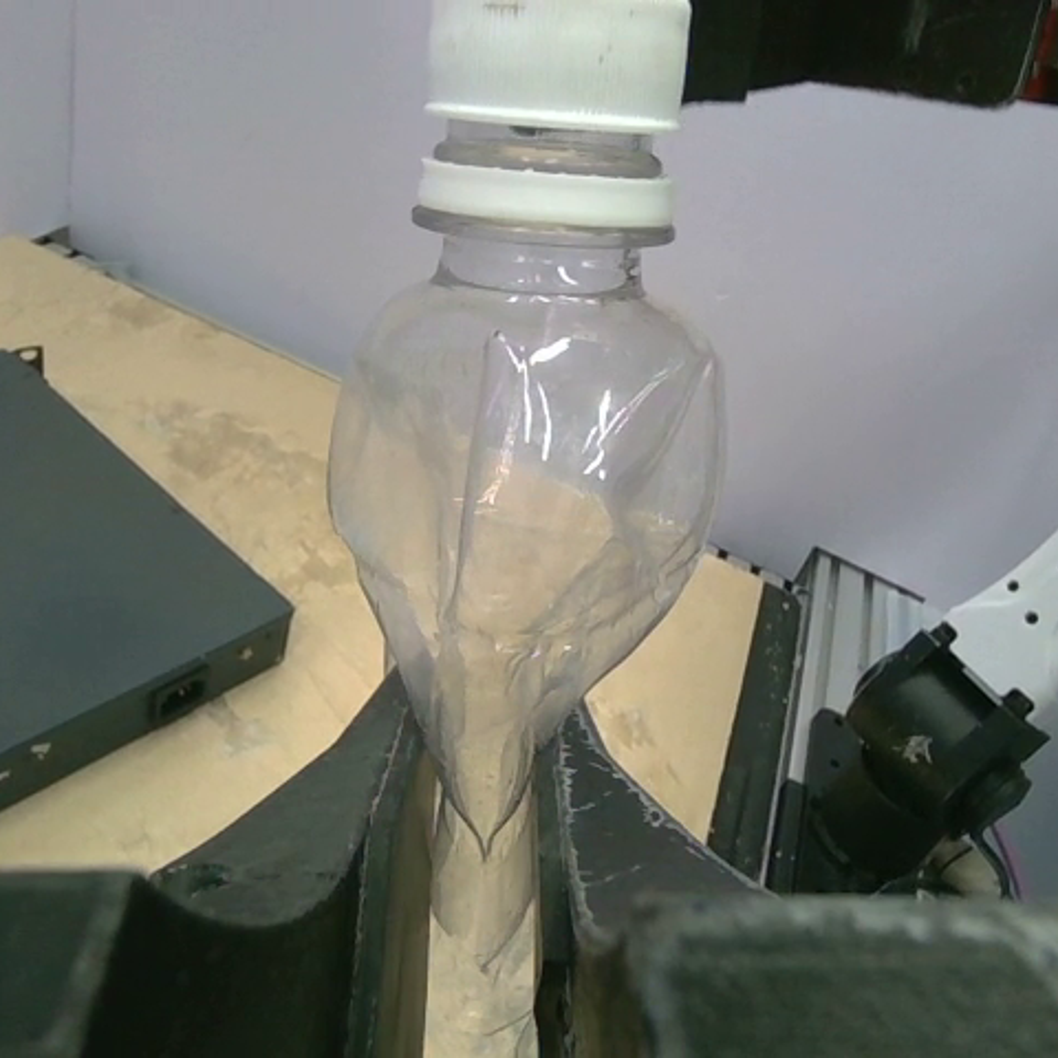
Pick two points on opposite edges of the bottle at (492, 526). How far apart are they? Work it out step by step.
Physical size ≈ 4.8 cm
Opposite edges: (336, 526), (708, 526)
Size in the image = 708 − 336 = 372 px
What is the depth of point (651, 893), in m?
0.071
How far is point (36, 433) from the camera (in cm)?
55.8
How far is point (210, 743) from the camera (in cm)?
48.4
